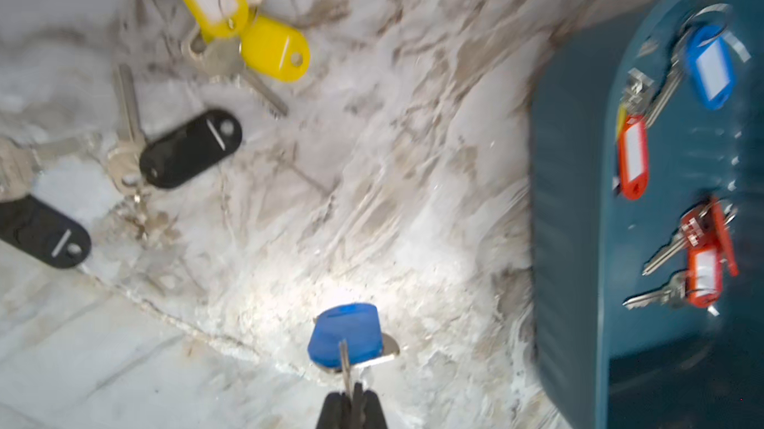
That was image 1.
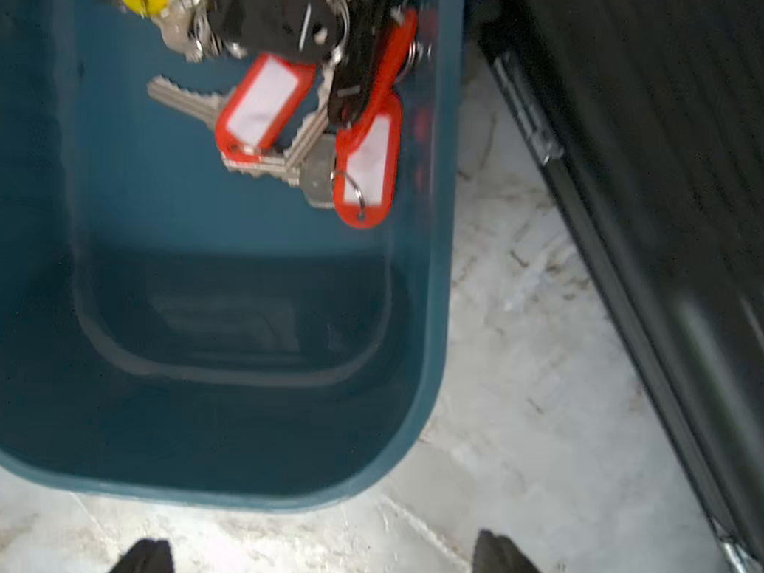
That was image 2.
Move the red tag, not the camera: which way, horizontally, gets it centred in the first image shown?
left
